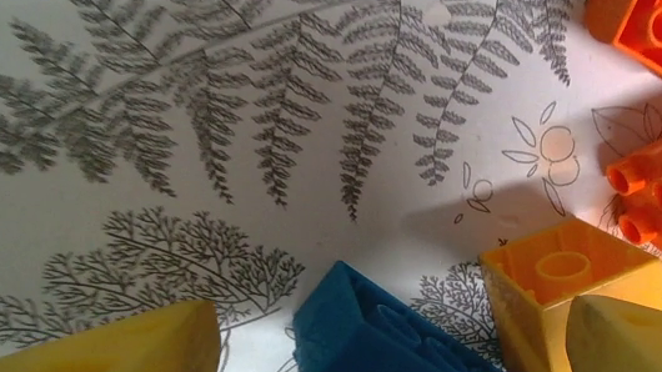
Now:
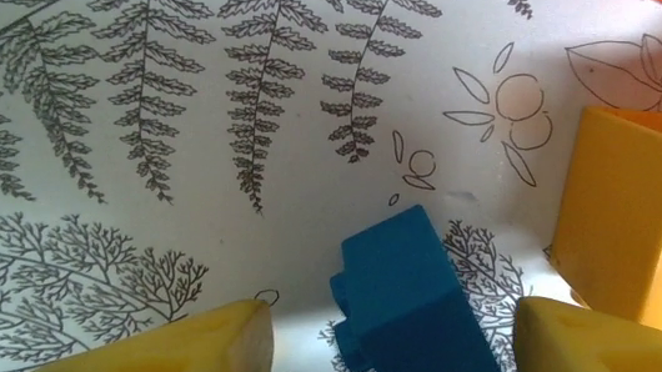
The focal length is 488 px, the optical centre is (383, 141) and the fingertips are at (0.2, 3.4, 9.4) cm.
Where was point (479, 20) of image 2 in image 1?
[533, 83]
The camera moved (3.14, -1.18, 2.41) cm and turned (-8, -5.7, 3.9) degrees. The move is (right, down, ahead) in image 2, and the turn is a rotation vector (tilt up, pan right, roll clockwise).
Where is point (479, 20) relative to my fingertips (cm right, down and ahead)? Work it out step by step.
Same point in image 1: (533, 83)
Lens distortion: small
Without the rotation = (533, 83) rotated by (8, 5.7, -3.9) degrees = (586, -4)
Shift in x = 586 - 479 = 107 px
Pixels from centre = 586 - 383 = 203 px
Depth = (focal length * move right - pixels from centre * move ahead) / shift = (488 * 3.14 - 203 * 2.41) / 107 = (1532.32 - 489.23) / 107 = 1043.09 / 107 = 9.7 cm
Right of the camera = (x - centre x) * depth / focal length = (479 - 383) * 9.7 / 488 = 1.9 cm
Down from the camera = (y - centre y) * depth / focal length = (20 - 141) * 9.7 / 488 = -2.4 cm
From the fingertips = (right, down, depth) - fingertips = (1.9, -2.4, 9.7) - (0.2, 3.4, 9.4) = (1.7, -5.8, 0.3) cm
Between the fingers? no
